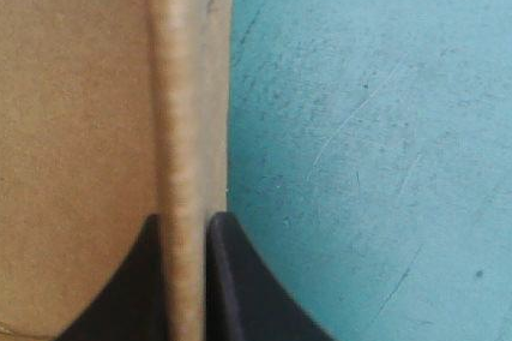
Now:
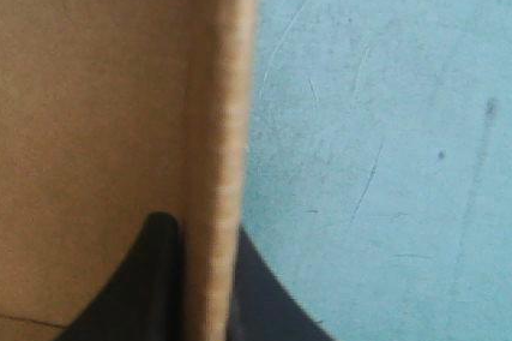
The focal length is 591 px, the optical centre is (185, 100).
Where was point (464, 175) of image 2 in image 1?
[501, 299]
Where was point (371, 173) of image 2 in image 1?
[402, 275]
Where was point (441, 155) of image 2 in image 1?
[479, 274]
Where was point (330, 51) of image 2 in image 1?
[381, 149]
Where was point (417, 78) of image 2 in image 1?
[467, 192]
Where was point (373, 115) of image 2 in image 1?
[414, 219]
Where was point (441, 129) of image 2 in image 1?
[484, 247]
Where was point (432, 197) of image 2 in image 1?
[463, 313]
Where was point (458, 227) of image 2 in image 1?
out of view
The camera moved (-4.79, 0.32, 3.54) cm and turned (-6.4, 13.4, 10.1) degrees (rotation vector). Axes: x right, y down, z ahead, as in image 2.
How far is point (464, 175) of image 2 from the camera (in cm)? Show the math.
Same point in image 1: (501, 299)
Lens distortion: small
Corrected for the turn = (501, 299) rotated by (6.4, -13.4, -10.1) degrees = (356, 174)
Shift in x = 356 - 464 = -108 px
Pixels from centre = 356 - 185 = 171 px
Depth = (focal length * move right - pixels from centre * move ahead) / shift = (591 * (-4.79) - 171 * 3.54) / (-108) = (-2830.89 - 605.34) / (-108) = -3436.23 / (-108) = 31.8 cm
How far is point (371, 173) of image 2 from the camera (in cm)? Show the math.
Same point in image 1: (402, 275)
Lens distortion: small
Corrected for the turn = (402, 275) rotated by (6.4, -13.4, -10.1) degrees = (272, 172)
Shift in x = 272 - 371 = -99 px
Pixels from centre = 272 - 185 = 87 px
Depth = (focal length * move right - pixels from centre * move ahead) / shift = (591 * (-4.79) - 87 * 3.54) / (-99) = (-2830.89 - 307.98) / (-99) = -3138.87 / (-99) = 31.7 cm
